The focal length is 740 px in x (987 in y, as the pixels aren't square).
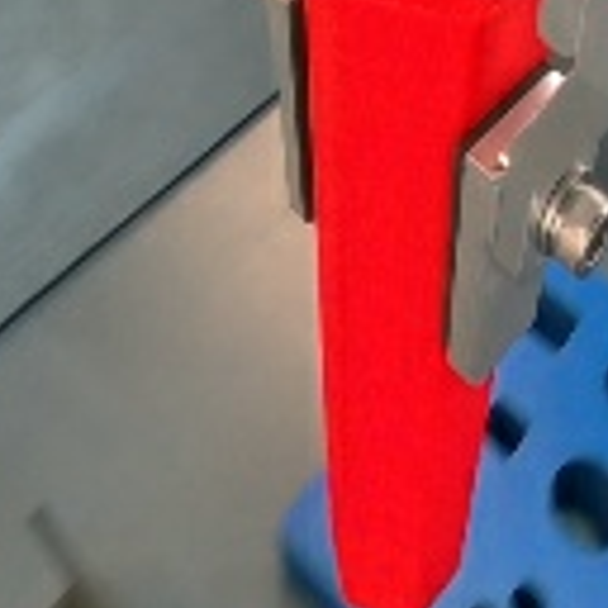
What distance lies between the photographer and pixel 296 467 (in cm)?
46.0

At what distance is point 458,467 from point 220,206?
1.350 ft

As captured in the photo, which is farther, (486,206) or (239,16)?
(239,16)

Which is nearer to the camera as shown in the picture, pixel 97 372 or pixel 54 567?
pixel 54 567

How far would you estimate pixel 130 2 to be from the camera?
0.561 metres

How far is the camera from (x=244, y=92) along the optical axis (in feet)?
1.966

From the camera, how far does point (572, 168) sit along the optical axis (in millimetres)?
109

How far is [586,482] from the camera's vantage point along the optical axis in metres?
0.411

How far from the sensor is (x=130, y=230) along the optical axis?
0.556 m

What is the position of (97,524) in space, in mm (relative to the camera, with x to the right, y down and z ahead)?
(-123, 100, 448)

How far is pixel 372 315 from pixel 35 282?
43.0 cm

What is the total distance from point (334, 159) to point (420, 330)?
3.0 centimetres

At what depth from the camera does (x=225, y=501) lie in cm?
45.1

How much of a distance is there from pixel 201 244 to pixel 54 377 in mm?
123

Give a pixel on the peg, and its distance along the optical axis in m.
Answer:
(406, 263), 0.133 m

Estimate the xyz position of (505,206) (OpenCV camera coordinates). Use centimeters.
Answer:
(3.1, -1.1, 11.3)

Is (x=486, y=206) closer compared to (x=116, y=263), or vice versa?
(x=486, y=206)

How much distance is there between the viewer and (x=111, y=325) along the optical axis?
0.517m
